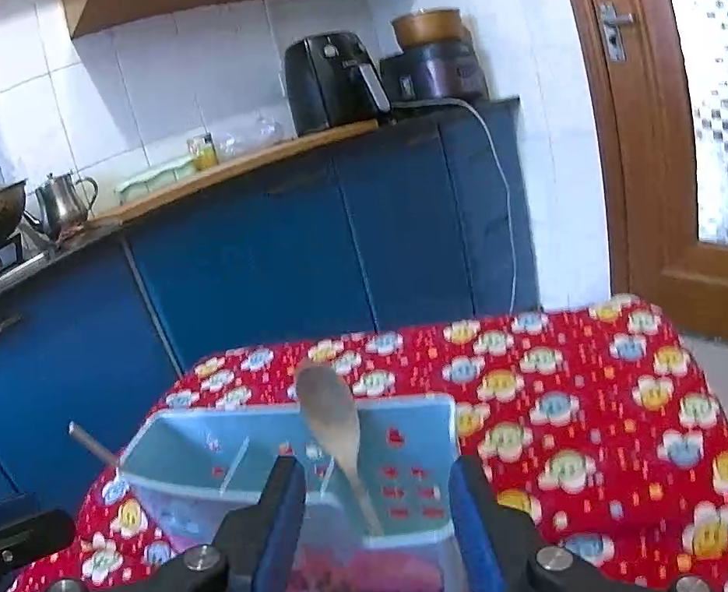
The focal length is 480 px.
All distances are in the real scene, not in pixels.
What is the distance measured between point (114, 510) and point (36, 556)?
0.263 metres

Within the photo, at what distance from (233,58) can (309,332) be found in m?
0.915

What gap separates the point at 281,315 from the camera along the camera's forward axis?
3.133ft

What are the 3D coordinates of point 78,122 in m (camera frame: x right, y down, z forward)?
(-0.747, -0.476, 1.039)

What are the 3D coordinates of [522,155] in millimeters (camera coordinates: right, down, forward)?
(525, -480, 1495)

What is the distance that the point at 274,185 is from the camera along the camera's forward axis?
901 millimetres

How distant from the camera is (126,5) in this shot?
37.09 inches

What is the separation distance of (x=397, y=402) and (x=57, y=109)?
1243 millimetres

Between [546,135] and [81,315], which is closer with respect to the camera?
[81,315]

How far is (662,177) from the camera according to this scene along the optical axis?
46.18 inches

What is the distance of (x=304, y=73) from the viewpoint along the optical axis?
3.960 feet

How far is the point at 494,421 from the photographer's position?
36.0cm

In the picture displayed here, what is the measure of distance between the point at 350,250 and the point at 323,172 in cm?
18.7

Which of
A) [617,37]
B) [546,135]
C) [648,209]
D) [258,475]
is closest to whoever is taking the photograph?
[258,475]

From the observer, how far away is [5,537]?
134mm

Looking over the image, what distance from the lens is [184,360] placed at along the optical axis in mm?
821

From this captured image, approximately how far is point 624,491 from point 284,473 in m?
0.254

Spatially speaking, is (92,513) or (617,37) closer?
(92,513)

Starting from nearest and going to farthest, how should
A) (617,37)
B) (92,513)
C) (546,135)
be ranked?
(92,513) < (617,37) < (546,135)

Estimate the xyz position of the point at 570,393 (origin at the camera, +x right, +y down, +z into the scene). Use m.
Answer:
(0.171, 0.078, 0.365)

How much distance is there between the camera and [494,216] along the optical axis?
1.428 meters

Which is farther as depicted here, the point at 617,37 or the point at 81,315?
the point at 617,37

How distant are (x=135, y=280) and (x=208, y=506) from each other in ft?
2.068
